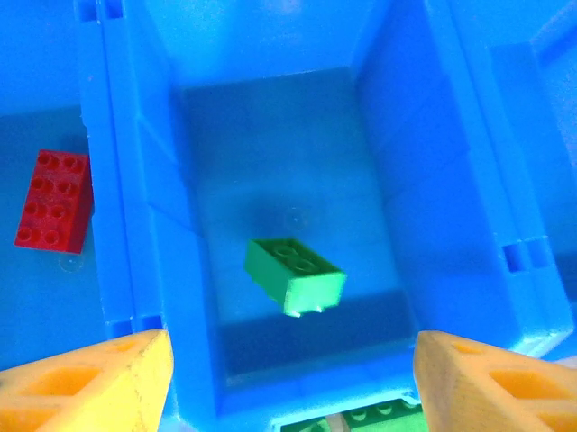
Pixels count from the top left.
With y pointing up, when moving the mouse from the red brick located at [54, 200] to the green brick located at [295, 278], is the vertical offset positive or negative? Negative.
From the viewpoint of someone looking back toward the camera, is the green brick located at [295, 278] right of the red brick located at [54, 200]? No.
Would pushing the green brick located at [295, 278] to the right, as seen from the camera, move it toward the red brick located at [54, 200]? No.
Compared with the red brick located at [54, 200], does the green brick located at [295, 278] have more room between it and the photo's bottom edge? No.
